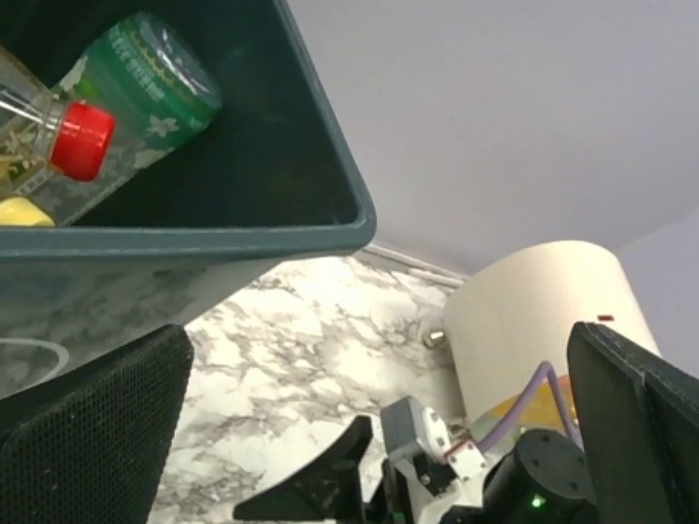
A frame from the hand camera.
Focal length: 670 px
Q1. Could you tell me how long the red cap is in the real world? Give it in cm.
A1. Maybe 3.2 cm.

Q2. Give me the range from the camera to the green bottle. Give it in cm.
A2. Roughly 31.1 cm from the viewpoint.

